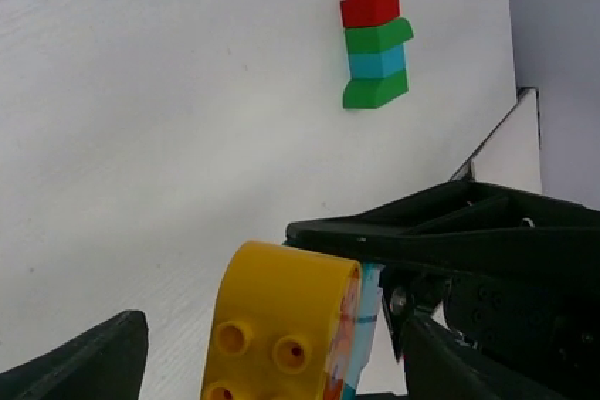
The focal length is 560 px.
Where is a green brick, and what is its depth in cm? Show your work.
Pixel: (362, 40)
Edges: (346, 44), (412, 30)
Apparent size = √((412 - 346)² + (44 - 30)²) = 67 px
Physical size ≈ 5.3 cm
Distance from the camera = focal length · physical size / apparent size = 560 · 5.3 / 67 = 44.3 cm
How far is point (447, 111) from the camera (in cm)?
56.3
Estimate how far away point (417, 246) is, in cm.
17.0
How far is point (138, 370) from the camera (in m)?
0.142
